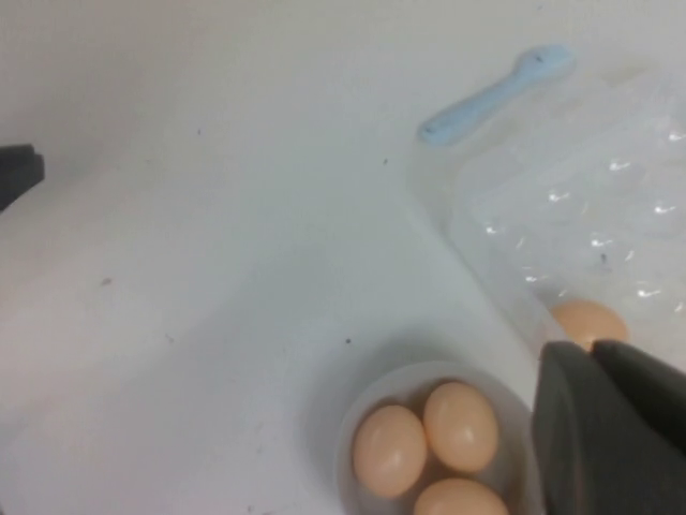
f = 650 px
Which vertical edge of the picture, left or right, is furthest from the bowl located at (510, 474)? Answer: left
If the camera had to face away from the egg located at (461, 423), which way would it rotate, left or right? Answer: left
